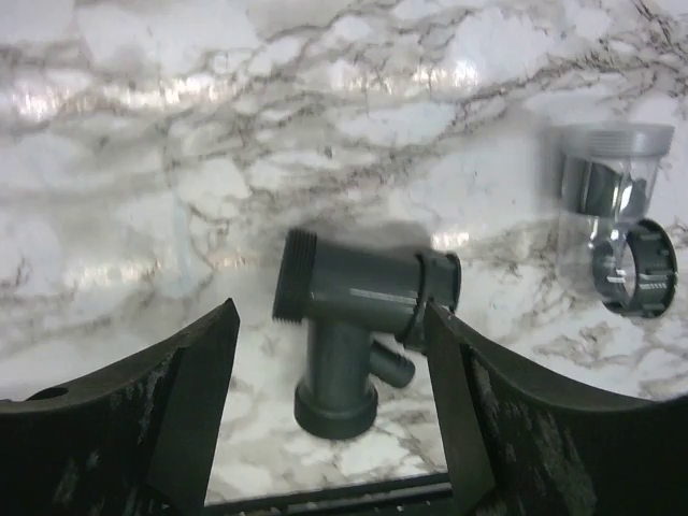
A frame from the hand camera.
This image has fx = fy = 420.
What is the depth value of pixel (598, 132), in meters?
0.245
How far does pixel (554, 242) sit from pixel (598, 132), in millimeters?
89
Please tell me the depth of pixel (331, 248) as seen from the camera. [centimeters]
24.7
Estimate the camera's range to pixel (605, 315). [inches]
13.3
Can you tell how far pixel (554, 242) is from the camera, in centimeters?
30.9
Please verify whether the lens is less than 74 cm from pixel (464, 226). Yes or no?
yes
